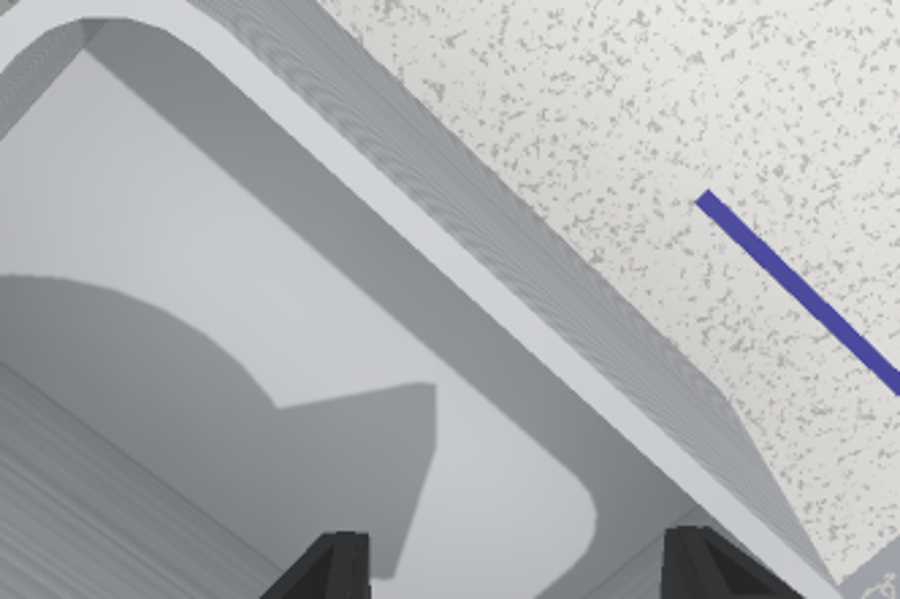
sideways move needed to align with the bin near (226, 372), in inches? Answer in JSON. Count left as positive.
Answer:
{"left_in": 1.8}
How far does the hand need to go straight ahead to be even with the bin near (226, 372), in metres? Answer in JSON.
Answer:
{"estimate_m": 0.060}
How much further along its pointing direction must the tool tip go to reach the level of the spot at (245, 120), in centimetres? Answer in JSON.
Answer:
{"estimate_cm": 6.0}
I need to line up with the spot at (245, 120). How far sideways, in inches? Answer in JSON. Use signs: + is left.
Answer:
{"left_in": 1.5}
